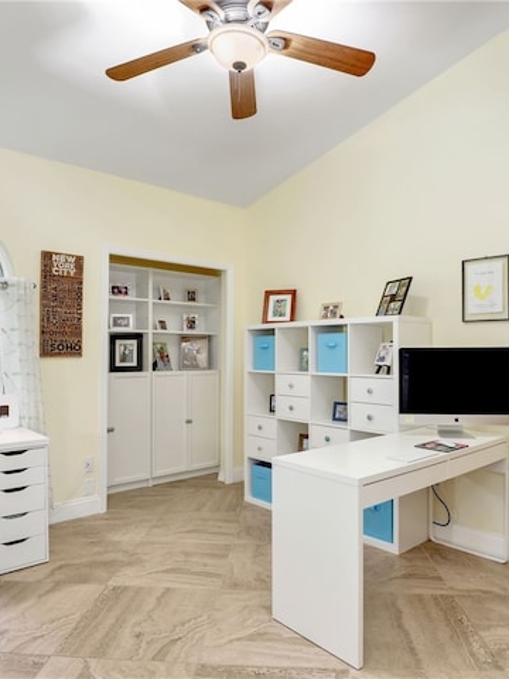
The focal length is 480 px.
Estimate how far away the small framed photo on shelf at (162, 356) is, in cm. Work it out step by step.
Endpoints: (162, 342), (162, 370)
Physical size: about 27.6 cm
Apparent size = 370 - 342 = 28 px
Distance from the camera = focal length * physical size / apparent size = 480 * 27.6 / 28 = 473.1 cm
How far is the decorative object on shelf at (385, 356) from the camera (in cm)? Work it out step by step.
Endpoints: (384, 342), (383, 374)
Physical size: about 21.8 cm
Apparent size = sqrt((384 - 383)^2 + (374 - 342)^2) = 32 px
Distance from the camera = focal length * physical size / apparent size = 480 * 21.8 / 32 = 327.0 cm
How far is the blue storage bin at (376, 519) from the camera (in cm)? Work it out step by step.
Endpoints: (389, 500), (389, 544)
Physical size: about 28.0 cm
Apparent size = 544 - 500 = 44 px
Distance from the camera = focal length * physical size / apparent size = 480 * 28.0 / 44 = 305.5 cm
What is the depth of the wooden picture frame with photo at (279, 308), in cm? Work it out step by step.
Endpoints: (262, 306), (296, 306)
Physical size: about 29.1 cm
Apparent size = 296 - 262 = 34 px
Distance from the camera = focal length * physical size / apparent size = 480 * 29.1 / 34 = 410.8 cm
